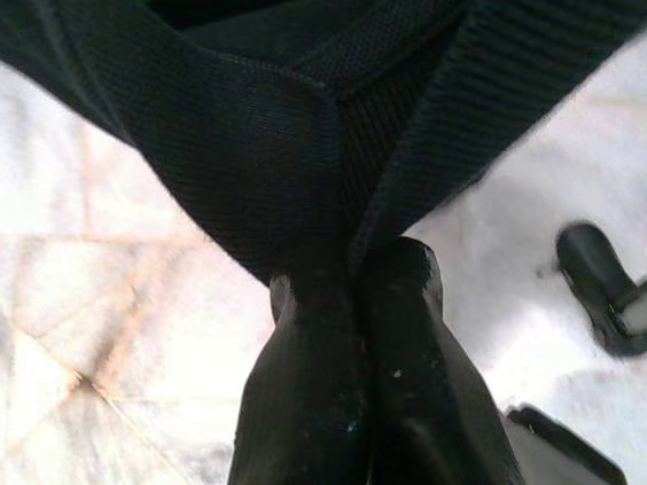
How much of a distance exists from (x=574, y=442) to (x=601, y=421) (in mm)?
394

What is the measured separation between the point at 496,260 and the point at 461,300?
74 millimetres

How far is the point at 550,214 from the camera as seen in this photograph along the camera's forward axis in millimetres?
653

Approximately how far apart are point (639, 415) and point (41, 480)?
875mm

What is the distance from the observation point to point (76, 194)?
2.322 feet

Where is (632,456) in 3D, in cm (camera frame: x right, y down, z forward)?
(41.5, 28.8, 62.0)

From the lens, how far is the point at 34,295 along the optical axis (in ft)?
2.305

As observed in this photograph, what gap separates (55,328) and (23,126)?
0.326 m

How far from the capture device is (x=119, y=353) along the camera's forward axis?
0.686 metres

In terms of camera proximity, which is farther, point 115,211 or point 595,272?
point 115,211

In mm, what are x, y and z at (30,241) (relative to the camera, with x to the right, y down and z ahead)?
(-460, -2, 708)

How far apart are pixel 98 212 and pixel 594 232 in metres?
0.721

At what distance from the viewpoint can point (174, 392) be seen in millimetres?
677

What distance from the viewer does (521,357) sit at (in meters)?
0.637

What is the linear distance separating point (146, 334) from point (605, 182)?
0.699m

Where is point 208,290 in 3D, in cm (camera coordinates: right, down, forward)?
(-17.2, 7.3, 68.3)

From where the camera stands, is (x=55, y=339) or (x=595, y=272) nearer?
(x=595, y=272)

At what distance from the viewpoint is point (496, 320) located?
0.644 metres

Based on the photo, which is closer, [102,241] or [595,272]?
[595,272]

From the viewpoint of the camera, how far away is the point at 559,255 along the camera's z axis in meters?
0.642

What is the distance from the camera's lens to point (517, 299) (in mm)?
645
